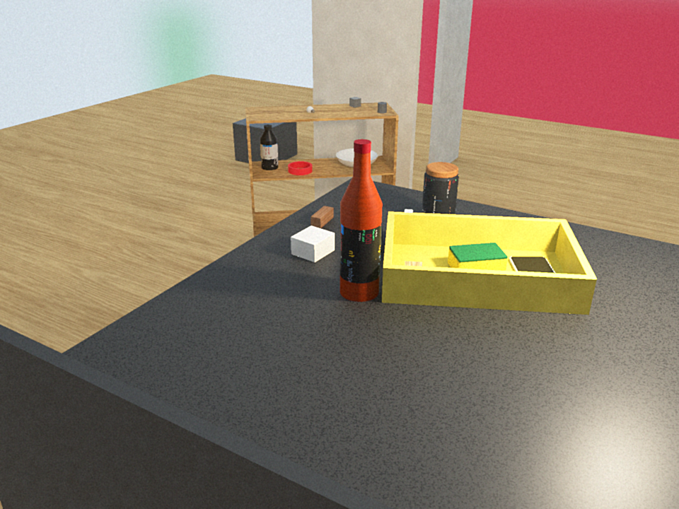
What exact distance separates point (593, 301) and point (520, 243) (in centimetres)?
22.7

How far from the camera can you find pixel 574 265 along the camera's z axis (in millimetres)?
1213

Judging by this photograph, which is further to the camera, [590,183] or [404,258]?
[590,183]

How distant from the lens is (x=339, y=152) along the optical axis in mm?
2481

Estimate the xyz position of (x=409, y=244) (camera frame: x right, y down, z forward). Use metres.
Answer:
(0.157, -0.023, 1.397)

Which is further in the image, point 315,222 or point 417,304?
point 315,222

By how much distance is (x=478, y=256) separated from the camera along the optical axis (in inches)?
49.59

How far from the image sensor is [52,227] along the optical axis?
3491 millimetres

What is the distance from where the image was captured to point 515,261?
1.310 m

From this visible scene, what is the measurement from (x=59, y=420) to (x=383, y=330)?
0.538 meters

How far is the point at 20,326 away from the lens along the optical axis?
262.8 centimetres

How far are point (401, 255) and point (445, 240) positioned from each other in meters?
0.110

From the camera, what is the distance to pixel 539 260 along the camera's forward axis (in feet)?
4.318

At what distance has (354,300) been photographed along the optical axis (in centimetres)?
118.9

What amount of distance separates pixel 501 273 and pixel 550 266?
0.213 metres

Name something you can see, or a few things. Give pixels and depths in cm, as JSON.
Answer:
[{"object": "box", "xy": [312, 243], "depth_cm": 131.3}, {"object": "jar", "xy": [440, 189], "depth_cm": 143.9}]

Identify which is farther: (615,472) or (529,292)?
(529,292)

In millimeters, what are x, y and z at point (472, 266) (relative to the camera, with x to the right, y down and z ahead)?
(267, 25, 1259)
